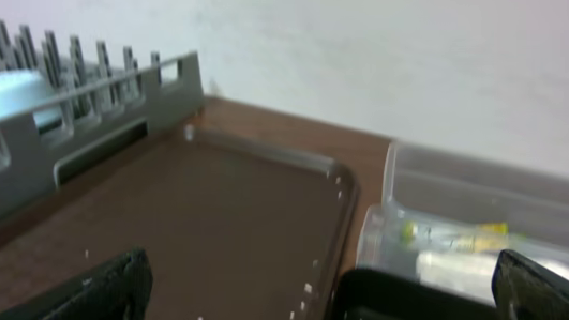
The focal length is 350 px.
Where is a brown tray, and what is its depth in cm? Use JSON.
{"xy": [233, 206], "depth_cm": 39.5}
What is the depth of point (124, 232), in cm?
33.6
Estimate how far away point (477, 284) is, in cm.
31.0
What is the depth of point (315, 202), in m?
0.419
